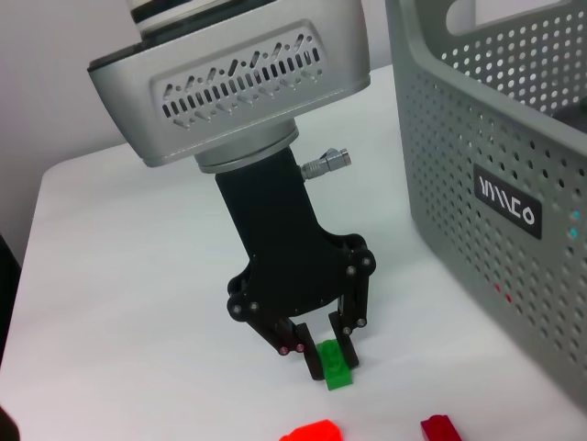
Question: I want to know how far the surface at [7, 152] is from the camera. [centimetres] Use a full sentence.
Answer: The surface at [7, 152] sits 70.0cm from the camera.

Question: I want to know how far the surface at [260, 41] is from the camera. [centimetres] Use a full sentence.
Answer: The surface at [260, 41] sits 22.9cm from the camera.

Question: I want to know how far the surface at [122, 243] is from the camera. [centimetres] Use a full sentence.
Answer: The surface at [122, 243] sits 52.8cm from the camera.

